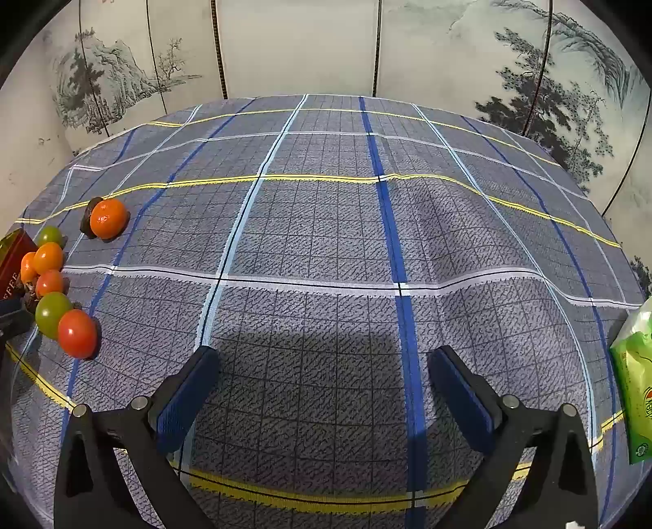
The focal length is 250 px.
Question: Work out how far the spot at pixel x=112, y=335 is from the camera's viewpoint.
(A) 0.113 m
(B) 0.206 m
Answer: A

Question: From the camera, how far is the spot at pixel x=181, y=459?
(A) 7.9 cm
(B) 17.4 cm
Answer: A

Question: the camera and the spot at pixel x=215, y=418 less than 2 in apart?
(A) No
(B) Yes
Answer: A

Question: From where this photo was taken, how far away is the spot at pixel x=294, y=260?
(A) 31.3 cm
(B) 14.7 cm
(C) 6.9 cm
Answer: B

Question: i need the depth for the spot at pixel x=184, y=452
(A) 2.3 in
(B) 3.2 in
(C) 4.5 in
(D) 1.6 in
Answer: B

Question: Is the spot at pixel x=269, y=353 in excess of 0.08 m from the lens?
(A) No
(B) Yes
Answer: B

